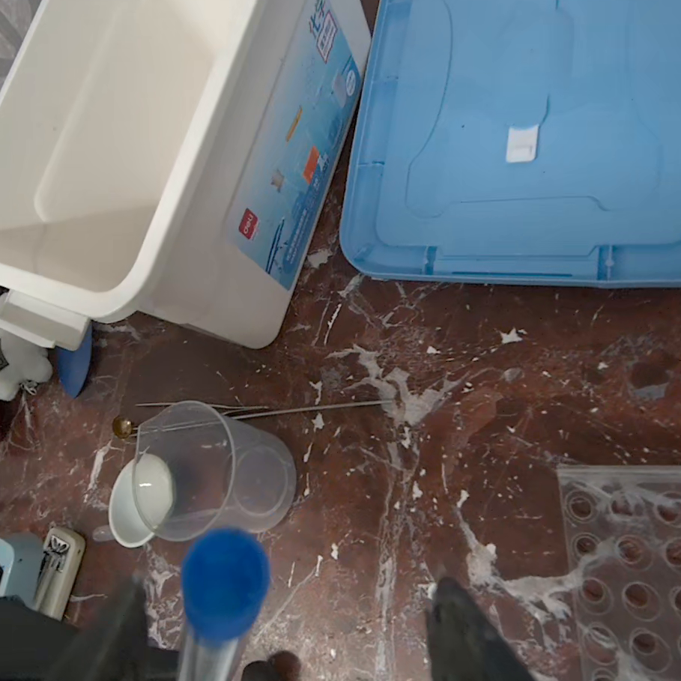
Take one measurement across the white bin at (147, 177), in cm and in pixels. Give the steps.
True size ≈ 26.4 cm
Opposite edges: (22, 44), (337, 157)
Apparent size = √((337 − 22)² + (157 − 44)²) = 335 px
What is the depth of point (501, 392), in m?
0.318
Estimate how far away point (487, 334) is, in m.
0.334
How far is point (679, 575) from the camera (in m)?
0.252
